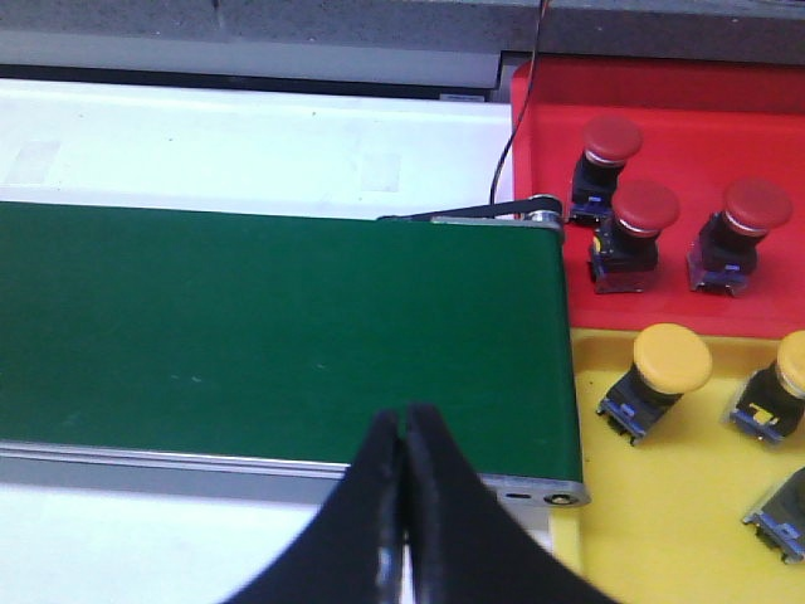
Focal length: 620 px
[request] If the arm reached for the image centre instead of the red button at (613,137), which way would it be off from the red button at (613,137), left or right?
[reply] left
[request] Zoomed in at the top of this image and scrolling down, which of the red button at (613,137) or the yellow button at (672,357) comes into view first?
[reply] the red button
